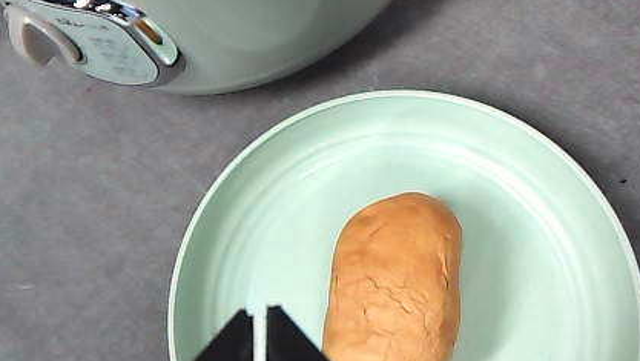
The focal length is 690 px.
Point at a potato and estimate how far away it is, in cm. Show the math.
Location: (392, 317)
Endpoints: (330, 295), (459, 311)
Size in the image = √((459 − 330)² + (311 − 295)²) = 130 px
Physical size ≈ 5.0 cm
Distance from the camera = focal length × physical size / size in the image = 690 × 5.0 / 130 = 26.5 cm
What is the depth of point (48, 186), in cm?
40.0
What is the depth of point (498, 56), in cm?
34.4
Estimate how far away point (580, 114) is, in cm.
32.3
